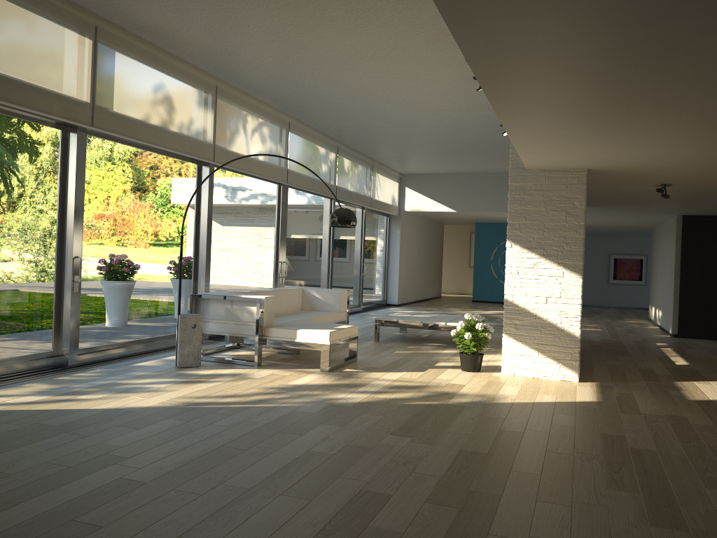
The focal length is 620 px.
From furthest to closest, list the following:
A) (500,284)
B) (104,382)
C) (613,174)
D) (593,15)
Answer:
(500,284)
(613,174)
(104,382)
(593,15)

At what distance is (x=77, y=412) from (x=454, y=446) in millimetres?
2368

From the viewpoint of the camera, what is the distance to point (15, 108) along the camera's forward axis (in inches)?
191

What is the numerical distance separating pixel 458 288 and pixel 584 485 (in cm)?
1826

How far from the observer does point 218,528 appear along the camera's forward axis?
92.7 inches

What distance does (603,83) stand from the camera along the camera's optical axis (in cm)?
305

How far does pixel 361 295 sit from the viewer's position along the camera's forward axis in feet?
40.8

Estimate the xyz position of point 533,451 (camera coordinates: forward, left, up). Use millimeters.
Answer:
(3496, -984, -1072)

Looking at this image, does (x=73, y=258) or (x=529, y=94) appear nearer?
(x=529, y=94)

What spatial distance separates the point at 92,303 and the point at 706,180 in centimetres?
597

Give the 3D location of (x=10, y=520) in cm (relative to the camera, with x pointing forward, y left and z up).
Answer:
(235, 132, -98)

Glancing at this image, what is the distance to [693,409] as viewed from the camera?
4.73m

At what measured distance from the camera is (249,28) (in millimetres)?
5497

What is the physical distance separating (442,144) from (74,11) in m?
6.61

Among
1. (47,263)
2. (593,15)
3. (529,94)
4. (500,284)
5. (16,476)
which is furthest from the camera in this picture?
(500,284)

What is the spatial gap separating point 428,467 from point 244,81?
5.37m

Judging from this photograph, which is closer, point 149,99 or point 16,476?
point 16,476

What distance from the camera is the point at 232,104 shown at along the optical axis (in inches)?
293

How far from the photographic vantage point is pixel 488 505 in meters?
2.69

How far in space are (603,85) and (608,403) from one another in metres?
2.75

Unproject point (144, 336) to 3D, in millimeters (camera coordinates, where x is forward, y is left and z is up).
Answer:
(6333, 2182, -771)

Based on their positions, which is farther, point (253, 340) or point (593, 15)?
point (253, 340)

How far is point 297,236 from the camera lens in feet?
30.9
